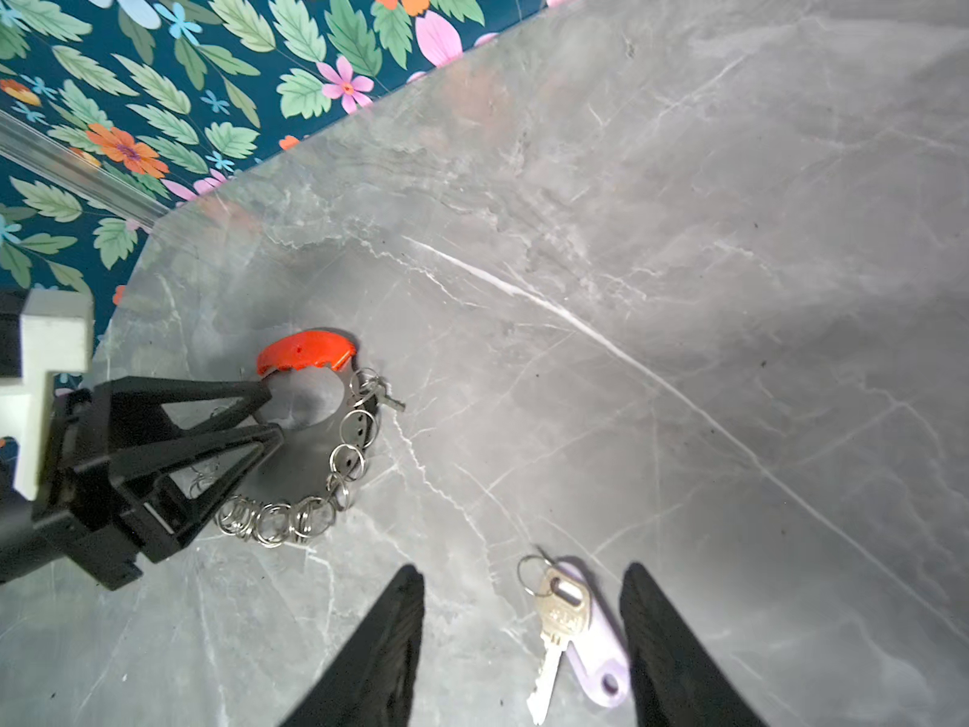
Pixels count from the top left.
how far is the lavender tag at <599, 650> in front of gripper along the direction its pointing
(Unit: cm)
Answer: Around 3.0 cm to go.
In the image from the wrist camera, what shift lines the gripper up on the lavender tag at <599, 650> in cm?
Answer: Needs 3.2 cm right and 7.9 cm down to point at the lavender tag at <599, 650>.
